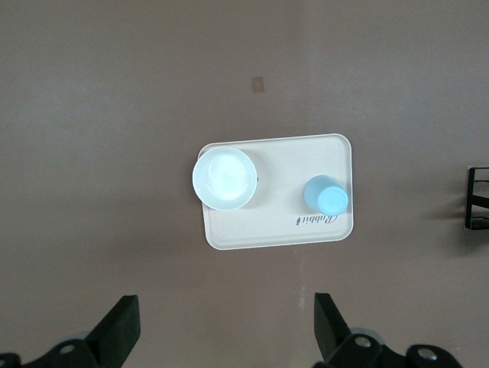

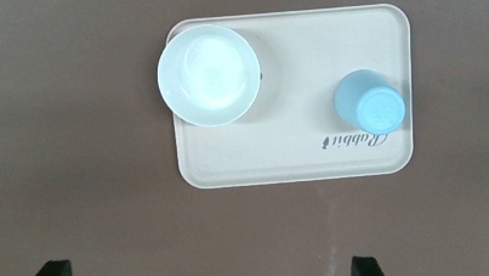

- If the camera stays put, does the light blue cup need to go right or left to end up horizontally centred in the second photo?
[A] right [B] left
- [B]
